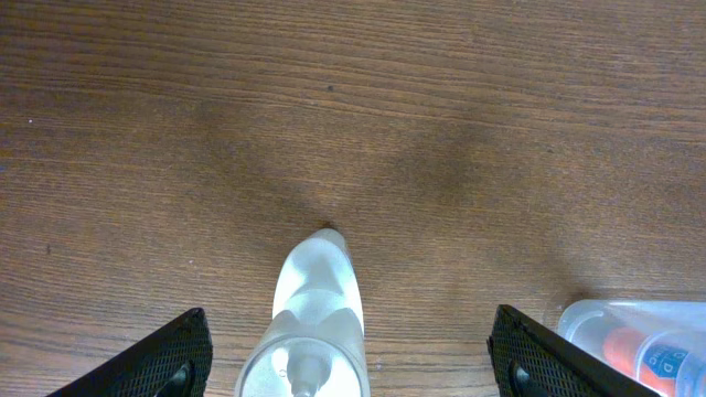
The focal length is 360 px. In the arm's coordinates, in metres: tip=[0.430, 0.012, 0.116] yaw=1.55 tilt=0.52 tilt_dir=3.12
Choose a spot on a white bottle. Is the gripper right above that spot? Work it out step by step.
White bottle: at (305, 363)
Going straight down, the gripper lands at: (350, 325)
Error right in the picture ≈ -0.010 m
Error up in the picture ≈ -0.003 m
Picture right, in the arm's axes = (cos(yaw), sin(yaw)) = (cos(1.55), sin(1.55)) = (0.021, 1.000)
Picture up, in the arm's axes = (-sin(yaw), cos(yaw)) = (-1.000, 0.021)
Move = error right × picture right + error up × picture up = -0.010 × (0.021, 1.000) + (-0.003) × (-1.000, 0.021) = (0.003, -0.010) m
Goal = tip + move = (0.430, 0.012) + (0.003, -0.010) = (0.433, 0.002) m
Length of the move = √(0.003² + (-0.010)²) = 0.010 m
Lined up (within 0.02 m)? 0.010 < 0.02, so yes
